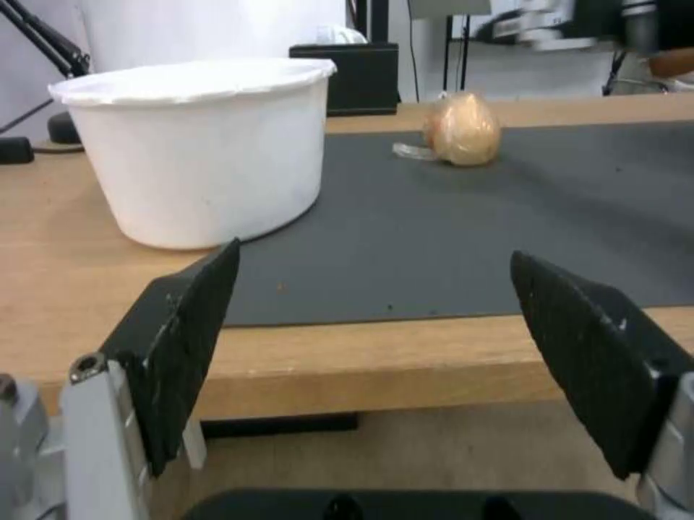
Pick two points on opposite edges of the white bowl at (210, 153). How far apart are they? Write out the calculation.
Real size: about 17.8 cm
Endpoints: (93, 166), (323, 141)
Size in the image = sqrt((323 - 93)^2 + (166 - 141)^2) = 231 px
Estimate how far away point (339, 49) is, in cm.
63.3
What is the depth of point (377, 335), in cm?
20.0
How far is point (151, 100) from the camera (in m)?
0.213
